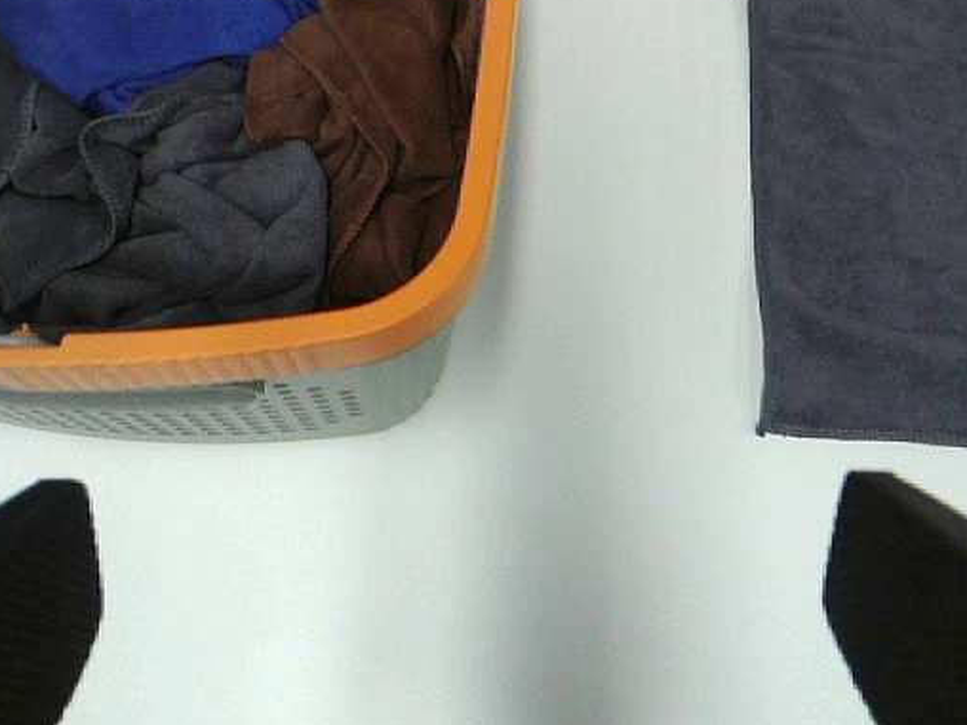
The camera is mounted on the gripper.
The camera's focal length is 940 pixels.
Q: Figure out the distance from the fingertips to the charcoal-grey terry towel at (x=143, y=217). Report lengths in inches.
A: 12.6 in
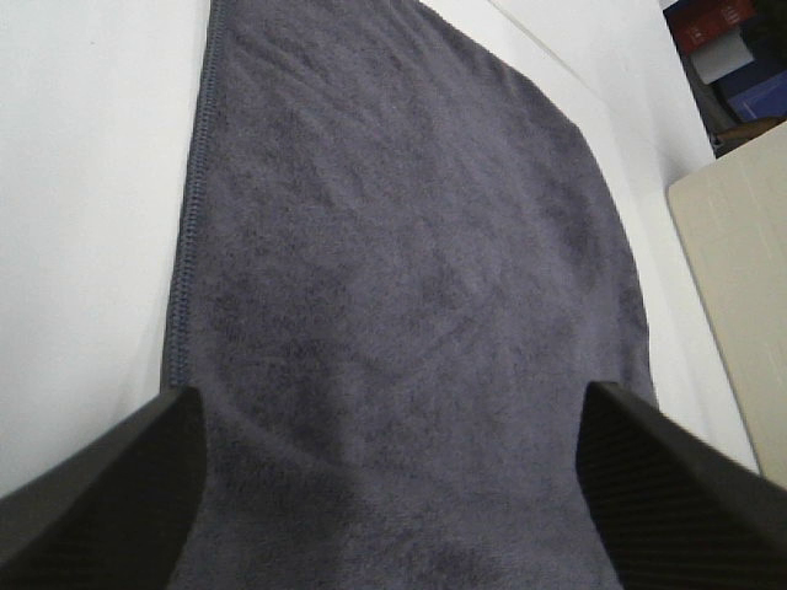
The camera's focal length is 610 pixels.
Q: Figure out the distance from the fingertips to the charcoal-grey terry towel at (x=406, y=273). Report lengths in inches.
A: 5.9 in
